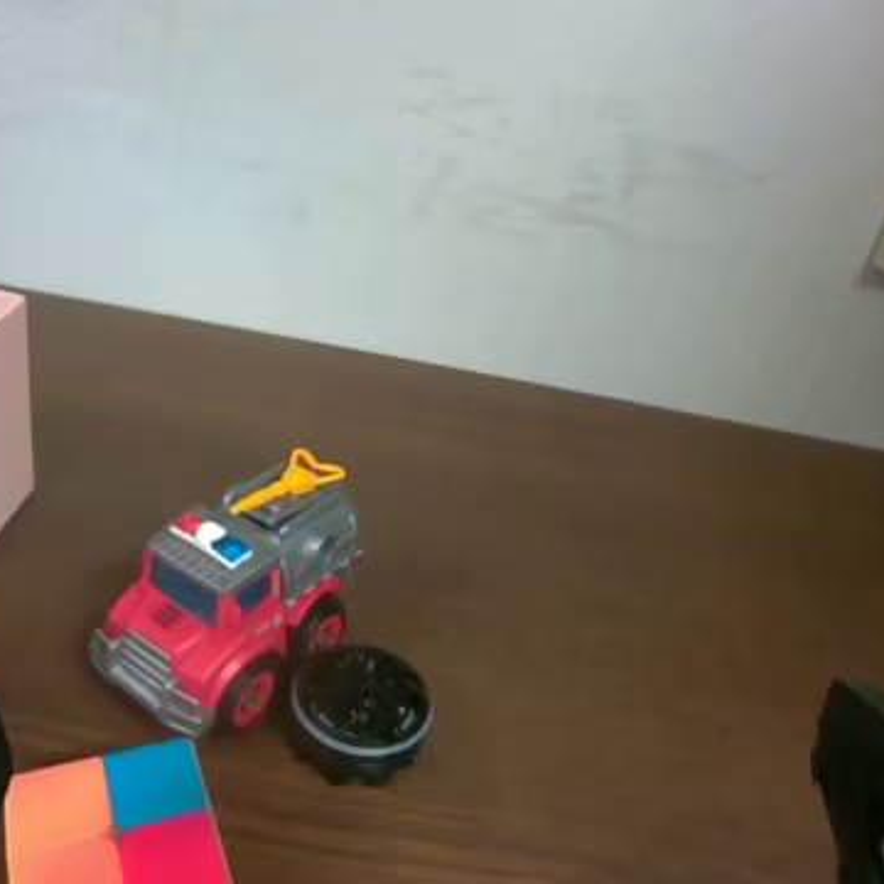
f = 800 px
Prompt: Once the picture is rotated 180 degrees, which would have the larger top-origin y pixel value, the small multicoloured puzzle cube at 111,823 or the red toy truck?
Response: The red toy truck.

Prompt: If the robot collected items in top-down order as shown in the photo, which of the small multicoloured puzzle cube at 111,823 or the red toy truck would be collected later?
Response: The small multicoloured puzzle cube.

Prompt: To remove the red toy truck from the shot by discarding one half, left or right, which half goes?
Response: Left.

